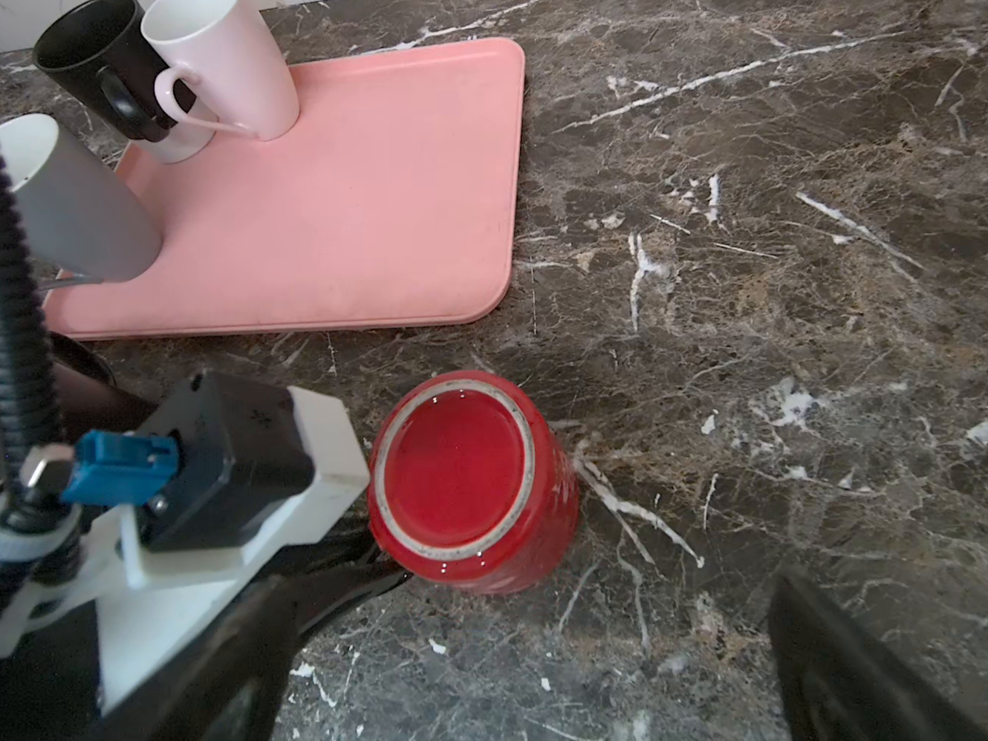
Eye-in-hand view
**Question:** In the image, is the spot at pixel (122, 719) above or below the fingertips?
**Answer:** The spot at pixel (122, 719) appears below the fingertips in the image.

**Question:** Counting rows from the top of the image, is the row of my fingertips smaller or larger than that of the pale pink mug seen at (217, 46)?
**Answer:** The row number is larger for the fingertips.

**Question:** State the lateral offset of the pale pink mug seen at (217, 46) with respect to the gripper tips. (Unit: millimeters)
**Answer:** About 236 mm to the left, I think.

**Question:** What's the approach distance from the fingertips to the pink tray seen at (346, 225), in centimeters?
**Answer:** 31.7 cm ahead.

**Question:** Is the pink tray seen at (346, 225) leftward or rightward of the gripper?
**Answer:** Confirmed: left.

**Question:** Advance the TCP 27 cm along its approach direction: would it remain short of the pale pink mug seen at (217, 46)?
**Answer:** Yes

